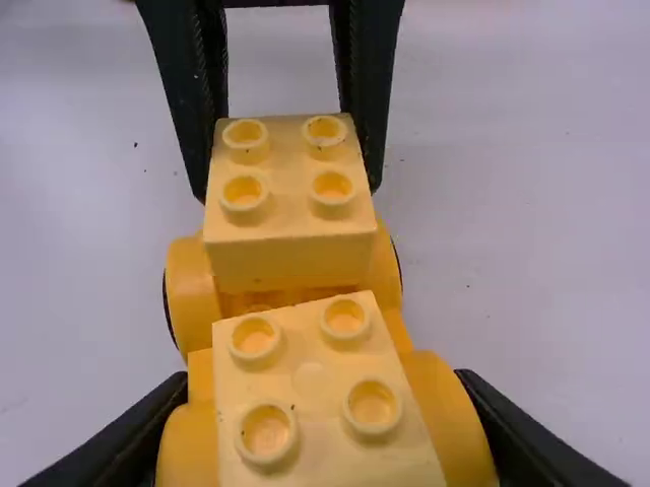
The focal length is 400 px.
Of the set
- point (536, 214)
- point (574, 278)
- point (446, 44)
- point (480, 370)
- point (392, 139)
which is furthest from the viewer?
point (446, 44)

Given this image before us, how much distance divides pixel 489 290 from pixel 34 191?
186mm

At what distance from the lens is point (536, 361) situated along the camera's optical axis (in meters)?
0.112

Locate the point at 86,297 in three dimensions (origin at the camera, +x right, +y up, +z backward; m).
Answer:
(-0.078, -0.016, -0.129)

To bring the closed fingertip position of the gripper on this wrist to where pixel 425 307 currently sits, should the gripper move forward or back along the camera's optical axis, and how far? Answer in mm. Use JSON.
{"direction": "forward", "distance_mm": 30}

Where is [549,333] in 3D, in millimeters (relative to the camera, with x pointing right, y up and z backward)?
(67, -26, -118)

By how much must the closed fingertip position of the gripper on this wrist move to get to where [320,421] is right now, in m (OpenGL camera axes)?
(-0.002, 0.007, 0.031)

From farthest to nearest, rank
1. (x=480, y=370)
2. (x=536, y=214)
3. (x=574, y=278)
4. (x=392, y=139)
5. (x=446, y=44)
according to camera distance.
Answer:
(x=446, y=44)
(x=392, y=139)
(x=536, y=214)
(x=574, y=278)
(x=480, y=370)

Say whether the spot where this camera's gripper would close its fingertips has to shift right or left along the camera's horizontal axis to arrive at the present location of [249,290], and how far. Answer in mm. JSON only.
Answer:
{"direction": "left", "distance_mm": 17}

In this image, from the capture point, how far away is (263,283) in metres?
0.085

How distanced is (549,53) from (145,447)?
0.313m

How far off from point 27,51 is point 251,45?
0.515 feet

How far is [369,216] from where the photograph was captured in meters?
0.078

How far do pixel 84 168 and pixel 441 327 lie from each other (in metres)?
0.167

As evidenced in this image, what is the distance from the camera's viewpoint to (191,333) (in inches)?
3.60

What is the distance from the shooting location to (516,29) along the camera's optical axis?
0.294 meters

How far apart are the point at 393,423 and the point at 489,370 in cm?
6.1

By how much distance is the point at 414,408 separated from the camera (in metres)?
0.065

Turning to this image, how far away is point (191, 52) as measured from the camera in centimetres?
8.0

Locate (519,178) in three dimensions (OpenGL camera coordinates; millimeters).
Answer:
(83, 30, -170)

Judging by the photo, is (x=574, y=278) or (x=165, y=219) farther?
(x=165, y=219)

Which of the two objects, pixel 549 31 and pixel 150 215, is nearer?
pixel 150 215

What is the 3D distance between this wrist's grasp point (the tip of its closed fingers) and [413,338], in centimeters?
3.5

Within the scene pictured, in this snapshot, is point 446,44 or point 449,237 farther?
point 446,44

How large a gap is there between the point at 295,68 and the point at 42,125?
14.5 centimetres

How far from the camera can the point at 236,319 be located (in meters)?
0.074

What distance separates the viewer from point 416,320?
0.401ft
